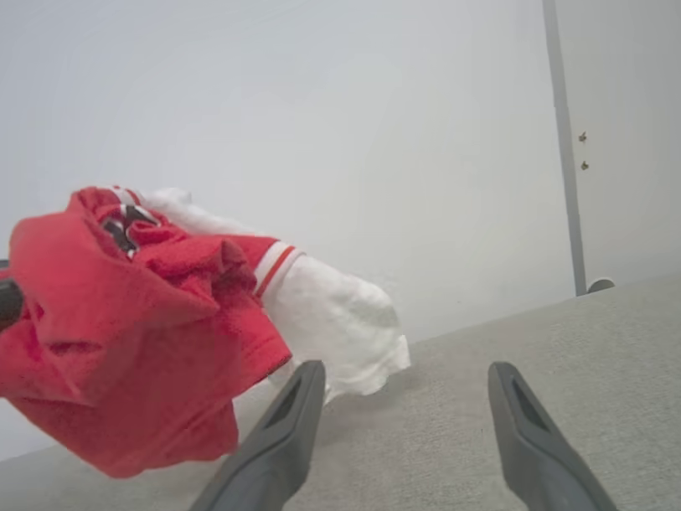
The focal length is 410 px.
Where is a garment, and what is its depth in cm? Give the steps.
Location: (143, 338)
Edge pixels: (67, 447), (185, 232)
Apparent span = √((185 - 67)² + (447 - 232)²) = 245 px
Real span ≈ 11.3 cm
Distance = focal length · real span / apparent span = 410 · 11.3 / 245 = 18.9 cm
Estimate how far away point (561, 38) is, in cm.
49.1
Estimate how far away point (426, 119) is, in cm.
48.0
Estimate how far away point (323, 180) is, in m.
0.498
